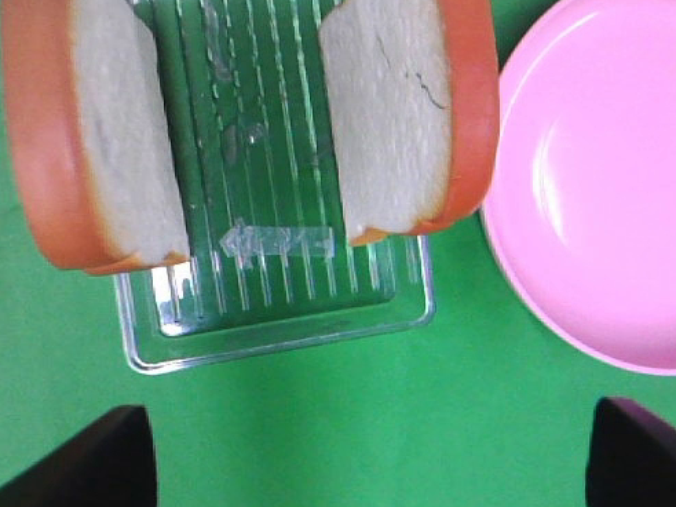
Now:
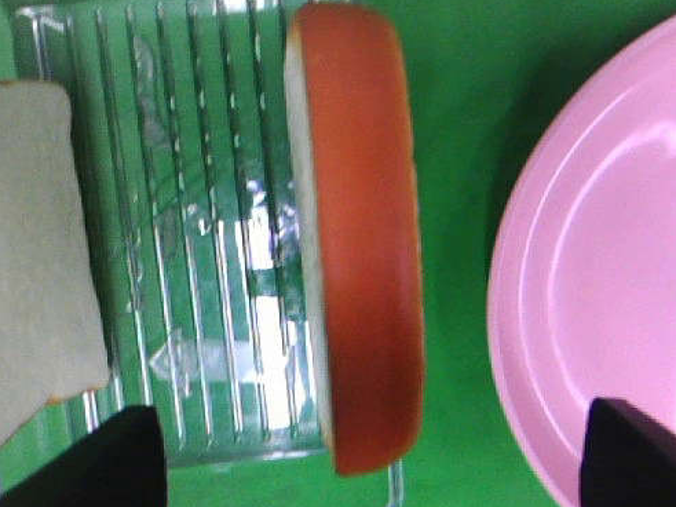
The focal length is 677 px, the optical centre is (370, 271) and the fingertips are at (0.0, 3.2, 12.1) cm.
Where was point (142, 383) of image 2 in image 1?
[212, 261]
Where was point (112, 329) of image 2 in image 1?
[188, 219]
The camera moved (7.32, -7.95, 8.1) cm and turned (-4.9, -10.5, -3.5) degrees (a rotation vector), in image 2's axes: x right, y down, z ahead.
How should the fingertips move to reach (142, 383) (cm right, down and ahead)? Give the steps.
Match in image 1: (212, 261)
Lens distortion: small
Corrected for the turn = (212, 261) rotated by (4.9, 10.5, 3.5) degrees = (341, 198)
Shift in x = 341 − 142 = 199 px
Pixels from centre = 341 − 370 = -29 px
Depth = (focal length × move right − pixels from centre × move ahead) ÷ shift = (677 × 7.32 − (-29) × 8.1) ÷ 199 = (4955.64 − (-234.9)) ÷ 199 = 5190.54 ÷ 199 = 26.1 cm
Right of the camera = (x − centre x) × depth ÷ focal length = (142 − 370) × 26.1 ÷ 677 = -8.8 cm
Down from the camera = (y − centre y) × depth ÷ focal length = (383 − 271) × 26.1 ÷ 677 = 4.3 cm
From the fingertips = (right, down, depth) − fingertips = (-8.8, 4.3, 26.1) − (0.0, 3.2, 12.1) = (-8.8, 1.1, 14.0) cm
Is that point where the fingertips would close? no
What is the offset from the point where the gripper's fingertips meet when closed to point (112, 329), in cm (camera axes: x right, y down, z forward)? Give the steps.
Match in image 1: (188, 219)
Lens distortion: small
Corrected for the turn = (188, 219) rotated by (4.9, 10.5, 3.5) degrees = (320, 156)
Shift in x = 320 − 112 = 208 px
Pixels from centre = 320 − 370 = -50 px
Depth = (focal length × move right − pixels from centre × move ahead) ÷ shift = (677 × 7.32 − (-50) × 8.1) ÷ 208 = (4955.64 − (-405)) ÷ 208 = 5360.64 ÷ 208 = 25.8 cm
Right of the camera = (x − centre x) × depth ÷ focal length = (112 − 370) × 25.8 ÷ 677 = -9.8 cm
Down from the camera = (y − centre y) × depth ÷ focal length = (329 − 271) × 25.8 ÷ 677 = 2.2 cm
From the fingertips = (right, down, depth) − fingertips = (-9.8, 2.2, 25.8) − (0.0, 3.2, 12.1) = (-9.8, -1.0, 13.7) cm
Is that point where the fingertips would close? no
